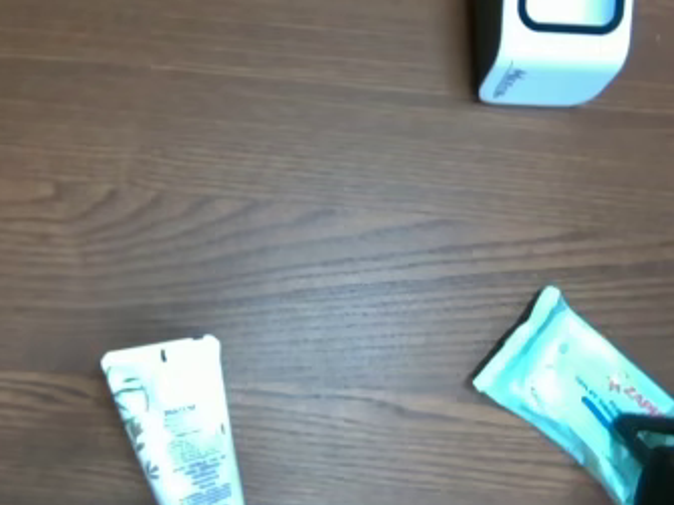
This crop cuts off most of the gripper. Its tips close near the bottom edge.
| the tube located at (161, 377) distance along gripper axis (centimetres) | 24.0 |
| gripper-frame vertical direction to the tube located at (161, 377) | down |
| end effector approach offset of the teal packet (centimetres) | 26.6 |
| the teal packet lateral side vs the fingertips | right |
